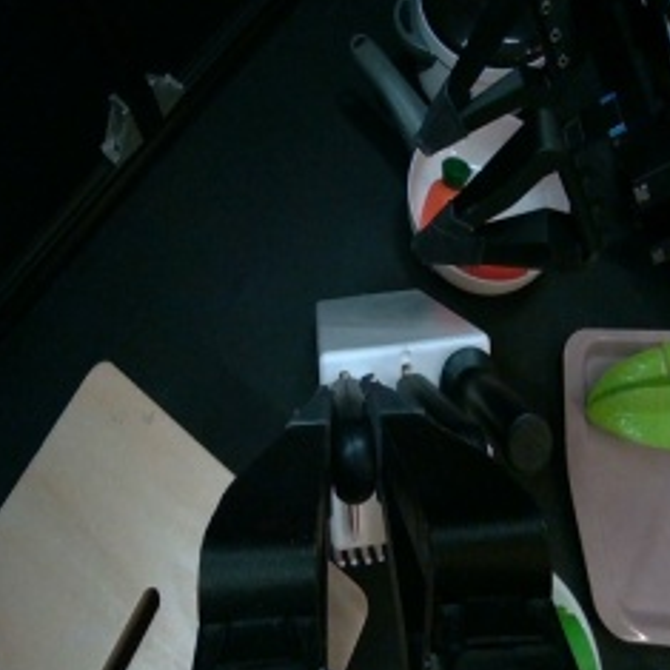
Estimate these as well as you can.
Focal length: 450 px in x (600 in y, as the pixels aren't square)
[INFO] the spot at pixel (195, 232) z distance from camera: 0.36 m
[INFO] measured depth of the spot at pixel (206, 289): 0.35 m
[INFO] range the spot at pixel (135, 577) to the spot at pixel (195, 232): 0.23 m
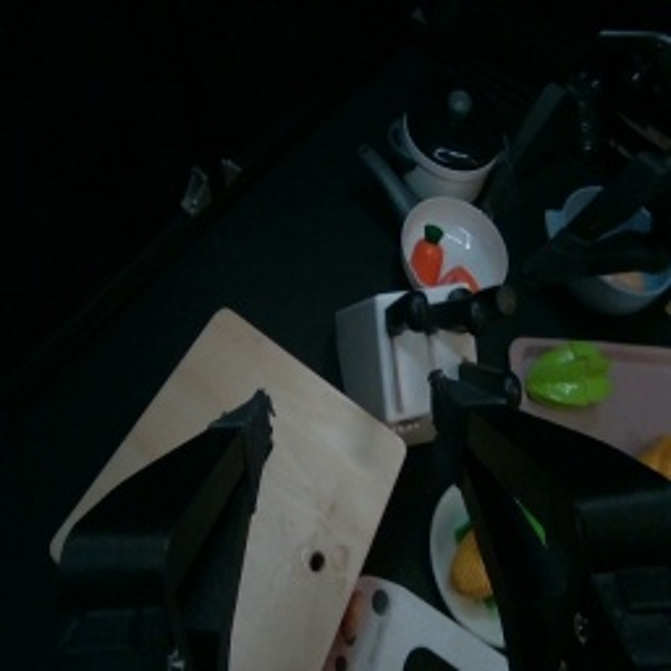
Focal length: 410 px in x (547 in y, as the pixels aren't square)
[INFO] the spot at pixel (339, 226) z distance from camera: 0.49 m
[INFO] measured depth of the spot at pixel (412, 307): 0.26 m
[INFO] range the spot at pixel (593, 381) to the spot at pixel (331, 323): 0.26 m
